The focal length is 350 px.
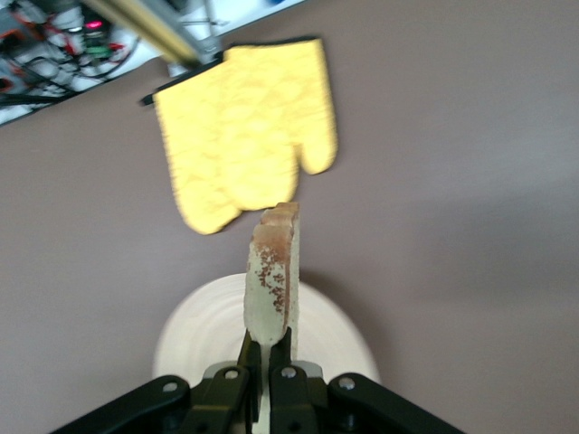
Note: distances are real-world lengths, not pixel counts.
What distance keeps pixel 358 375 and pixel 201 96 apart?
46.7cm

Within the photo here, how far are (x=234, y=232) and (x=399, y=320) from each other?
24.8 centimetres

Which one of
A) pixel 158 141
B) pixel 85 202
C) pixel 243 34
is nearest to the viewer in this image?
pixel 243 34

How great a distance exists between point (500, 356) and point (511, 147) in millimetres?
242

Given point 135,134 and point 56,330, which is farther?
point 56,330

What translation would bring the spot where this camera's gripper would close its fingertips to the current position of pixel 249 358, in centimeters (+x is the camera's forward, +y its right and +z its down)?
(-3.3, -0.5, -0.7)

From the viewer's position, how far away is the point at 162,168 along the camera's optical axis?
0.535m

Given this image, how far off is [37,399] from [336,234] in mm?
594

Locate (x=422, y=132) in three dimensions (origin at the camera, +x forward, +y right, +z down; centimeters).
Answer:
(43.0, 16.1, -10.6)

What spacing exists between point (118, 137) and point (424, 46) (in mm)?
471

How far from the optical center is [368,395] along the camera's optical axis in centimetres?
10.3

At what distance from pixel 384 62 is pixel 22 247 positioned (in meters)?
0.671

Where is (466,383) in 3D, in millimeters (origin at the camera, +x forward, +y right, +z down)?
(412, 207, 196)

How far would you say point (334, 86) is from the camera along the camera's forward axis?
461 mm

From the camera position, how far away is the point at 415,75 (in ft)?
1.421

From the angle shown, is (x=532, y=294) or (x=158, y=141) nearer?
(x=532, y=294)

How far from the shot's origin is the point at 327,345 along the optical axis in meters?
0.431

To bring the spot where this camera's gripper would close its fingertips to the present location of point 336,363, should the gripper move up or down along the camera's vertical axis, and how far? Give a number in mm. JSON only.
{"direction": "down", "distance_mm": 119}

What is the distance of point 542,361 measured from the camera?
0.390m

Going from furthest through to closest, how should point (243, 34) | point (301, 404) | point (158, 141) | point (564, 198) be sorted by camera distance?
point (158, 141) → point (243, 34) → point (564, 198) → point (301, 404)

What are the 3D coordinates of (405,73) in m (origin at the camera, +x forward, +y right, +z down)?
(0.436, 0.143, -0.182)

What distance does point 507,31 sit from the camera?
1.329ft

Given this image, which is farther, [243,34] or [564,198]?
[243,34]

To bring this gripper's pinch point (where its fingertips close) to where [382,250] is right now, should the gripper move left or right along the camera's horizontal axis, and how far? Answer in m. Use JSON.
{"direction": "right", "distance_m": 0.125}

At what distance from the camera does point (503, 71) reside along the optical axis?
40.5 cm

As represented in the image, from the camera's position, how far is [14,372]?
2.020 ft

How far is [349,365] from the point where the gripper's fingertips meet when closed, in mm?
293
